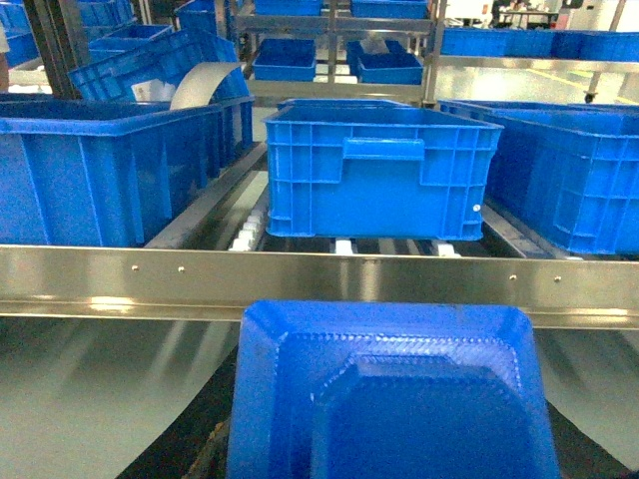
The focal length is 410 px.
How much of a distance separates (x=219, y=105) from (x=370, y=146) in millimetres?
469

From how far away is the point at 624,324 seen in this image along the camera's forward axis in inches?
21.54

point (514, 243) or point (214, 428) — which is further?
point (514, 243)

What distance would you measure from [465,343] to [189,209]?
2.059ft

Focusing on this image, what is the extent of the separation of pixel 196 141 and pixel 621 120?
89.7 cm

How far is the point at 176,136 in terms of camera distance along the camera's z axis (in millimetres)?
632

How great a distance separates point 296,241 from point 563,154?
400 mm

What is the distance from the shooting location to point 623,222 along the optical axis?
548 millimetres

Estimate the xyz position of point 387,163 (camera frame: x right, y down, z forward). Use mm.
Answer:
(79, -117, 541)

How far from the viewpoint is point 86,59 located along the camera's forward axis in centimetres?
108.8

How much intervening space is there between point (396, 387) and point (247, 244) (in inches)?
21.18

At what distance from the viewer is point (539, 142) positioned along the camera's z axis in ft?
2.058

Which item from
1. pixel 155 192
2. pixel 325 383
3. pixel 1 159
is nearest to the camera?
pixel 325 383

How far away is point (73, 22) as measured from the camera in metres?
1.052

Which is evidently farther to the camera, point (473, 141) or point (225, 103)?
point (225, 103)

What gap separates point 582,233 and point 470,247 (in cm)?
14.8

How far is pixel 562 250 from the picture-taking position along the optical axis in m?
0.579

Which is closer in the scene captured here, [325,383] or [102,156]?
[325,383]

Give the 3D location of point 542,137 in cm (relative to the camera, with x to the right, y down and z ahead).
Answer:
(32.7, -17.3, 61.5)

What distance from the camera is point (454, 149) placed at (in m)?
0.530

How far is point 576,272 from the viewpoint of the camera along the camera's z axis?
1.669ft

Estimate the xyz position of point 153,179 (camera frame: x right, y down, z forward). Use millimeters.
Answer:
(-246, -99, 563)

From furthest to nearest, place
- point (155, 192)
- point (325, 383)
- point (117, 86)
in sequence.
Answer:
point (117, 86)
point (155, 192)
point (325, 383)
